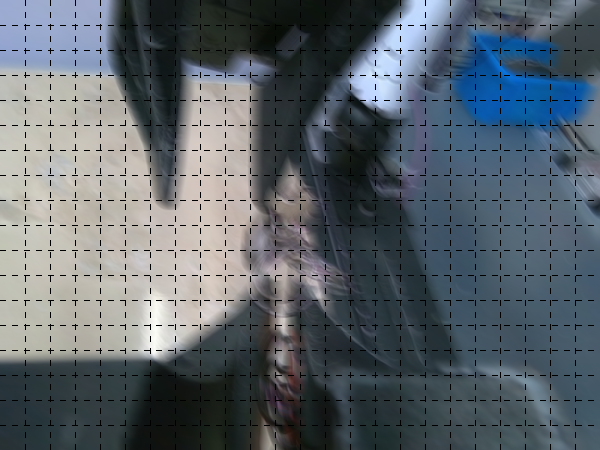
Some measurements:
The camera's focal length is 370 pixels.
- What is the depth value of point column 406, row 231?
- 55.5 cm
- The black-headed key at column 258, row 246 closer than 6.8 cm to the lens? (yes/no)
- no
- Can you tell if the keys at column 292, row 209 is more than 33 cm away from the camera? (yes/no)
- no
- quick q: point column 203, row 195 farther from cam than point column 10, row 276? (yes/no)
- yes
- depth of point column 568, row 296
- 54.4 cm
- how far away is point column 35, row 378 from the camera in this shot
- 3.2 cm
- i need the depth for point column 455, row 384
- 3.2 cm
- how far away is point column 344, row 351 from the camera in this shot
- 7.9 cm
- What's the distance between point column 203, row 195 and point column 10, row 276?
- 24.2 cm
